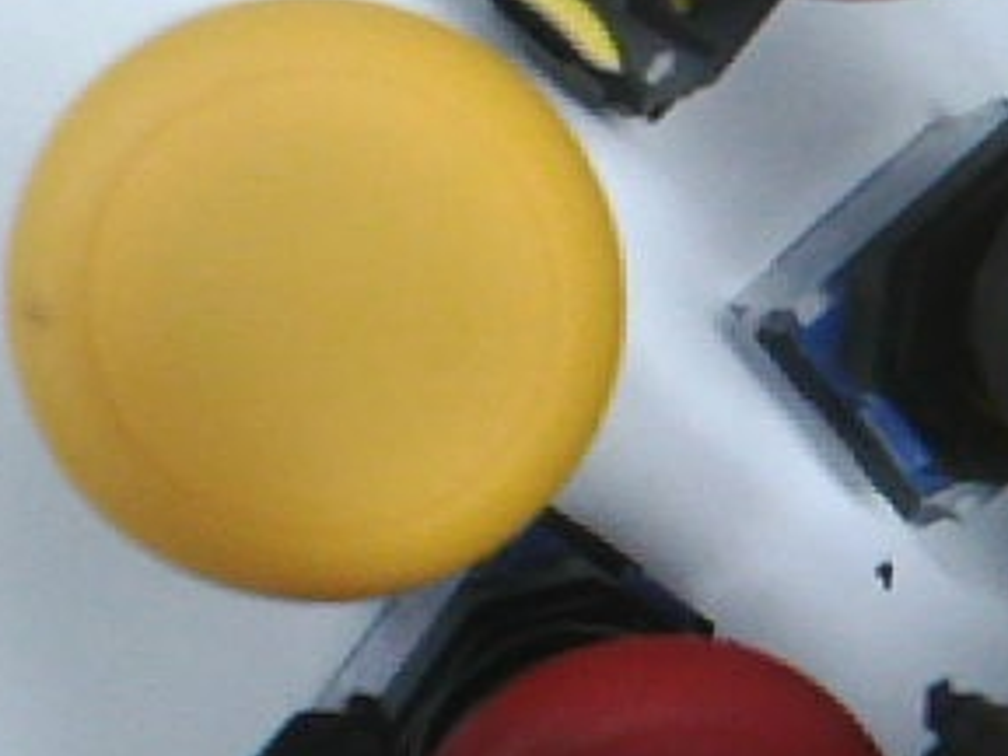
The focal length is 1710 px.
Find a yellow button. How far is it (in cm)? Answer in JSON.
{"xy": [316, 274], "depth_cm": 10.6}
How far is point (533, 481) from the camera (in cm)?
11.2
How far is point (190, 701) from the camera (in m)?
0.181
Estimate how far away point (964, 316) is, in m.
0.153
